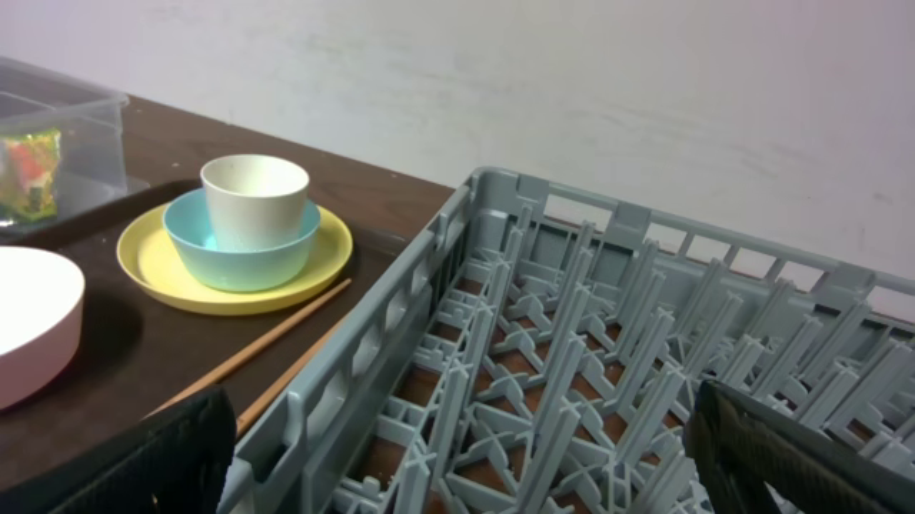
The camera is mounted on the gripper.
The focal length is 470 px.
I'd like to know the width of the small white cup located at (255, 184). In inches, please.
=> Roughly 2.7 inches.
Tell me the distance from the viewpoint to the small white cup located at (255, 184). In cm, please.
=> Looks like 37.3 centimetres.
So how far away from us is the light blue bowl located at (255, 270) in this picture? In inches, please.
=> Estimated at 13.8 inches.
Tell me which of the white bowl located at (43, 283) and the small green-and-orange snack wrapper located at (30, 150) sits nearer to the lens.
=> That's the white bowl.
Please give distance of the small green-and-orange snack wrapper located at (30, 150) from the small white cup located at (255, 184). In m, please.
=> I get 0.173 metres.
